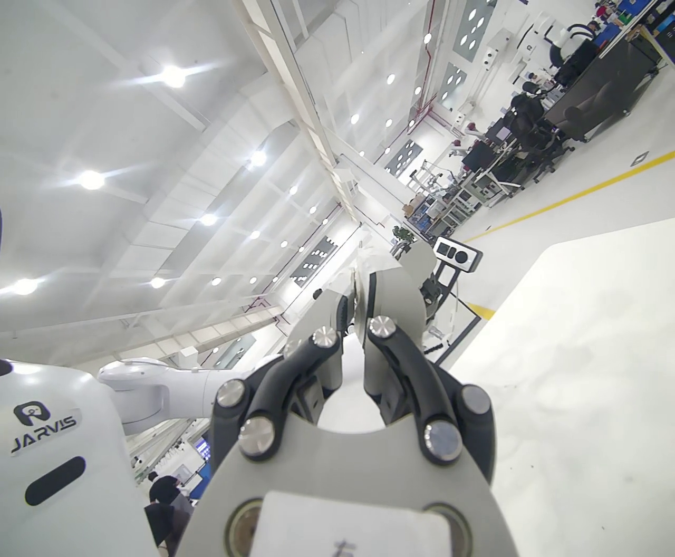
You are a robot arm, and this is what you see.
### Of the two, the surface at (136, 374) and the surface at (90, 271), which is closest to the camera?
I'd say the surface at (136, 374).

### What's the distance from my viewpoint to the surface at (158, 345)?
Around 4.818 meters.

### For this image, determine the depth of the surface at (571, 399).
Its depth is about 0.299 meters.

### Estimate how far from the lens the surface at (203, 216) is.
3.581 meters.

### Camera-to-surface at (519, 494) range?
Looks like 0.268 meters.

### Checking: how far is the surface at (616, 243) from my camera right now?
Its depth is about 0.413 meters.

### Straight-line distance, the surface at (136, 374) to the surface at (616, 243)?
Estimated: 0.914 meters.

### Estimate the true distance between the surface at (90, 271) and the surface at (158, 345).
Around 2.583 meters.

